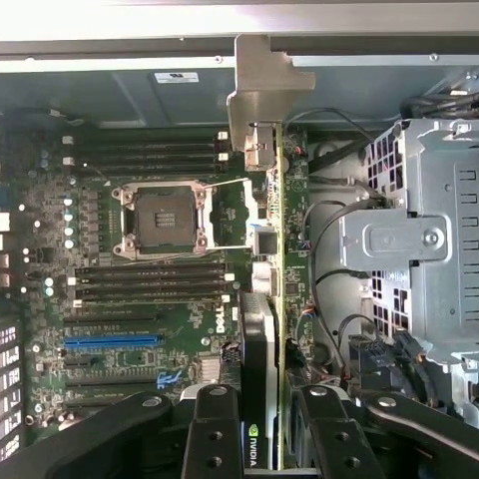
Operator: Tell me how wide the CPU socket @ (x=166, y=214) is. (in centimeters) No need to be exact. Use a full sentence.
Robot: The estimated width of the CPU socket @ (x=166, y=214) is 8 centimetres.
